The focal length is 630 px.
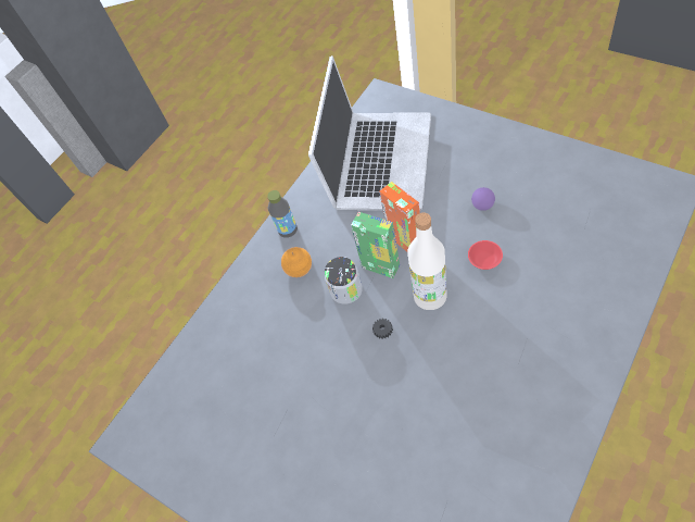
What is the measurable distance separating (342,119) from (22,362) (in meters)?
1.809

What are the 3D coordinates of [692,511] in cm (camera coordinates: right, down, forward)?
(107.3, 77.9, 192.8)

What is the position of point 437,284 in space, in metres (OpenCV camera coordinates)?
(0.191, 0.049, 1.326)

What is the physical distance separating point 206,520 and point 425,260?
2.213 ft

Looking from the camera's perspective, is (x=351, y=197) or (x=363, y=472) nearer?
(x=363, y=472)

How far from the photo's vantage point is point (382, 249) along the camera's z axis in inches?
54.33

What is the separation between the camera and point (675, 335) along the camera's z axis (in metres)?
2.230

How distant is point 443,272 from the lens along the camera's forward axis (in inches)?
51.68

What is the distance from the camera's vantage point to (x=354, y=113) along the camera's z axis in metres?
1.766

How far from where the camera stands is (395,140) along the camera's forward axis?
168.8 cm

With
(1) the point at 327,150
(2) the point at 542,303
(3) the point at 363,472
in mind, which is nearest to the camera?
(3) the point at 363,472

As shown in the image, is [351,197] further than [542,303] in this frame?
Yes

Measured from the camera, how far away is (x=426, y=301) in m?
1.385

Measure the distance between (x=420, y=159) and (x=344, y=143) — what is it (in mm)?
210

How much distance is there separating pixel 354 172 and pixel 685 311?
143.3 centimetres

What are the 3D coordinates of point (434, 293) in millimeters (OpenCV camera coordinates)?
(190, 69, 1353)

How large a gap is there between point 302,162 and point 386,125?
127.3 cm

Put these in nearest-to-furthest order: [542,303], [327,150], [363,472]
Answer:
[363,472]
[542,303]
[327,150]

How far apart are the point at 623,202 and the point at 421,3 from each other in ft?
4.511

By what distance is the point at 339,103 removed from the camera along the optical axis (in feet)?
5.399

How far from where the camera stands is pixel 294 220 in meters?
1.577

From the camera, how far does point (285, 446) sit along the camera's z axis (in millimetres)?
1303
